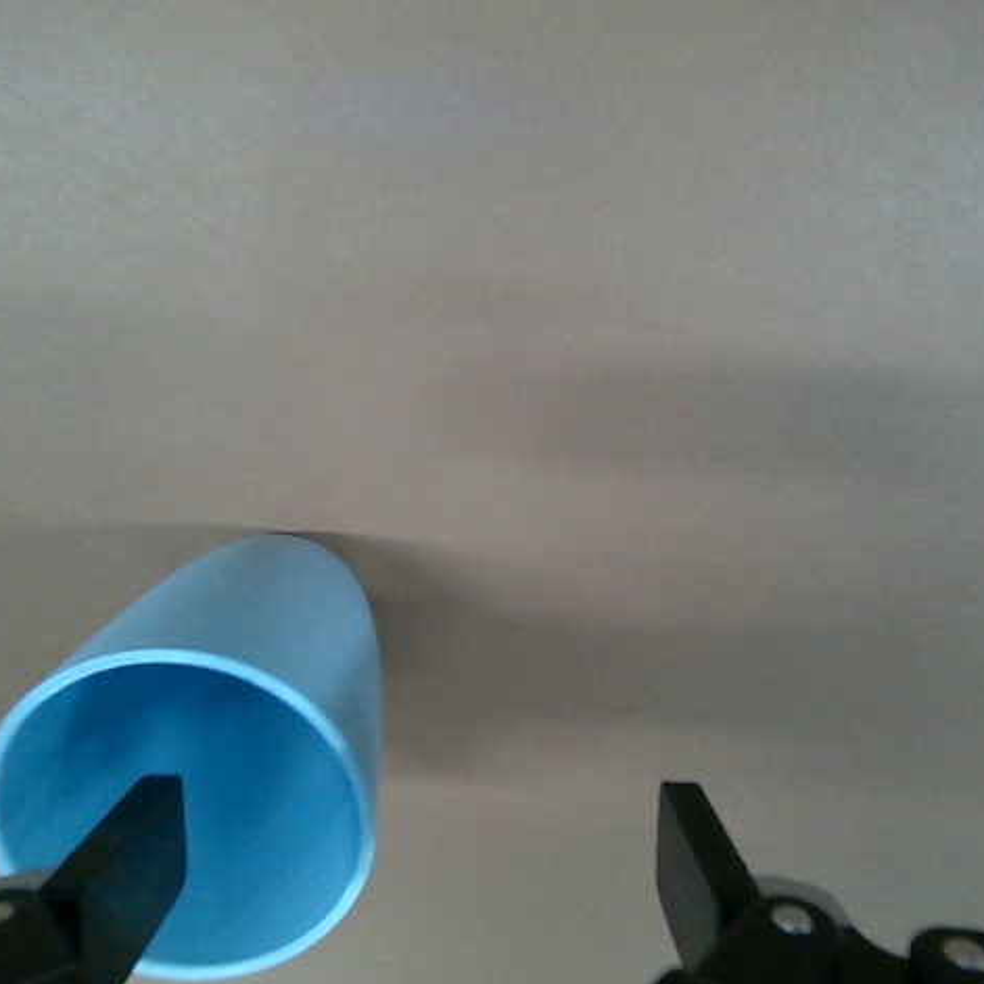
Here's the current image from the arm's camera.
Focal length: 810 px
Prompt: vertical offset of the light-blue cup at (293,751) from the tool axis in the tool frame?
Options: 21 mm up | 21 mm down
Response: 21 mm down

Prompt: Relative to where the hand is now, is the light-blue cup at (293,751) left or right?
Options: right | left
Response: left

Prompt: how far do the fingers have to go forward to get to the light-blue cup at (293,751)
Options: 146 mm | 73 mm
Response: 73 mm

